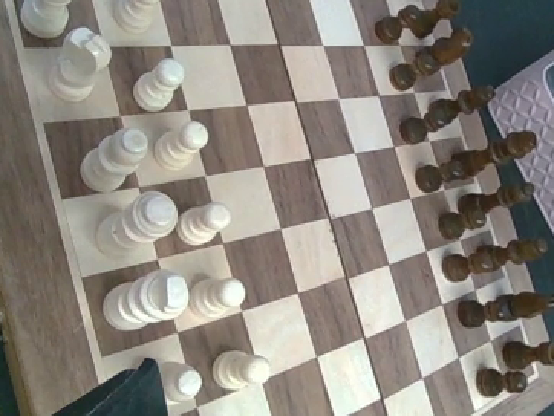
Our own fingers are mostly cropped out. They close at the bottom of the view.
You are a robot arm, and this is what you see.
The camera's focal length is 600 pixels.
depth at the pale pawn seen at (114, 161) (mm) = 211
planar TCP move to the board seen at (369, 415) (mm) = 1 left / 145 down
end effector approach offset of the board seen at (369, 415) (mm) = 140
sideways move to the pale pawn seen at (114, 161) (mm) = 92 left
